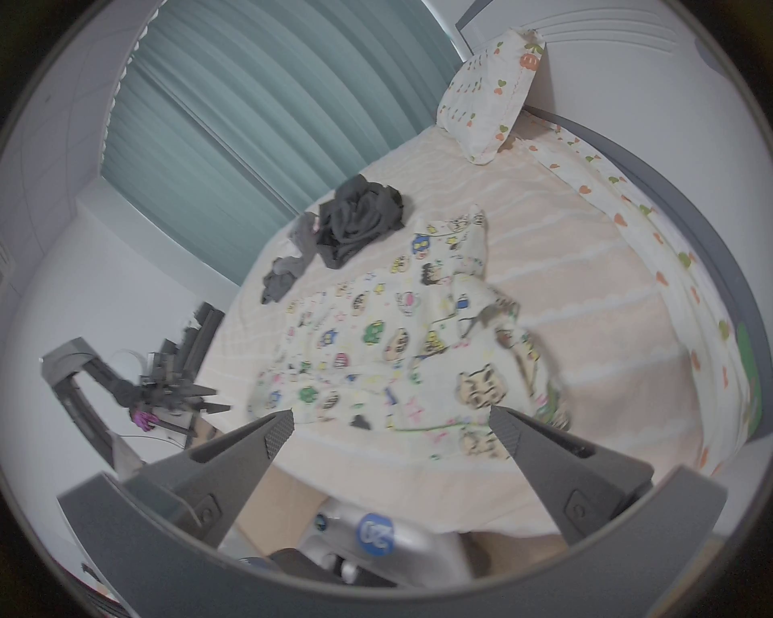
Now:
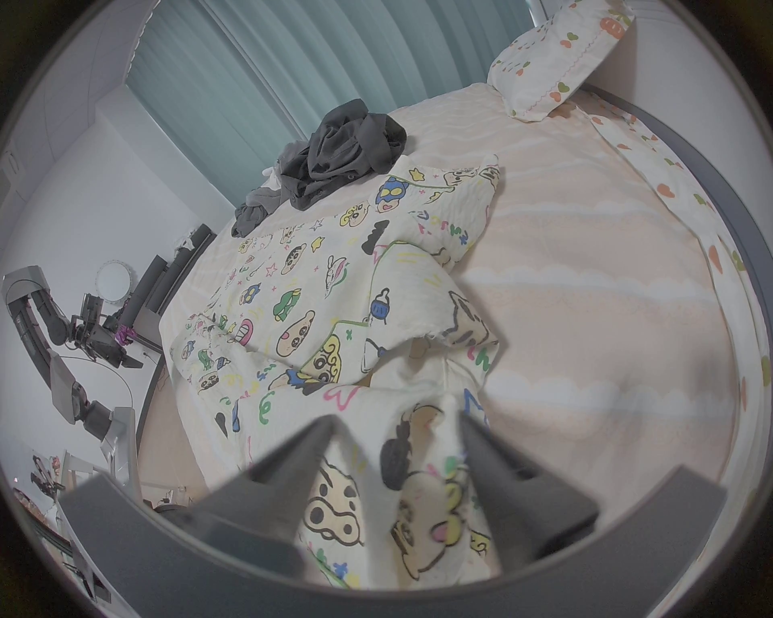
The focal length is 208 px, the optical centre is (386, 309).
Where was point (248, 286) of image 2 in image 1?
[321, 334]
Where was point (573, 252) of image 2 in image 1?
[536, 252]
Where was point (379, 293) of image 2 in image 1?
[459, 297]
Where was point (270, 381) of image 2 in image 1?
[407, 365]
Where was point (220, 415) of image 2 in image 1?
[358, 417]
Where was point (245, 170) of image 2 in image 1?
[237, 245]
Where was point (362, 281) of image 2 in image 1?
[431, 301]
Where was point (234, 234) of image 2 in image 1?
[264, 302]
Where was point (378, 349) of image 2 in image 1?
[471, 319]
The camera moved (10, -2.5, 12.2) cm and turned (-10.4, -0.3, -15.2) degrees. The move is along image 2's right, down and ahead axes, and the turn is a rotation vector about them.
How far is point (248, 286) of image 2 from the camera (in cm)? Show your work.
Same point in image 1: (321, 334)
Lens distortion: too large to triangulate
Depth by eye ≈ 31.8 cm
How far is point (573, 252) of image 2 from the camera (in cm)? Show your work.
Same point in image 1: (536, 252)
Lens distortion: too large to triangulate
Depth by eye ≈ 11.9 cm
